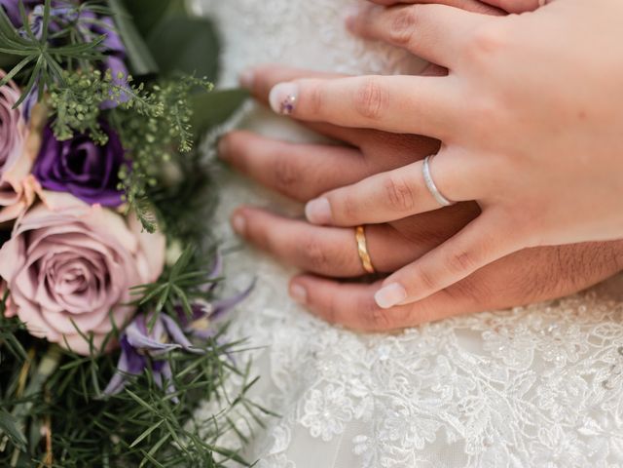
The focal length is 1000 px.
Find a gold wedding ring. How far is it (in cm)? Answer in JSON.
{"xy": [363, 250], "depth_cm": 43.1}
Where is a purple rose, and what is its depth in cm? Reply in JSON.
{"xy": [82, 167], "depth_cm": 41.7}
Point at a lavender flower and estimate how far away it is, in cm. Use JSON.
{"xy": [149, 352], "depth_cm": 40.6}
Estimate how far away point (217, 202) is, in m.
0.488
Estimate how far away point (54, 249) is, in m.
0.393
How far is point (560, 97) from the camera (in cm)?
35.8
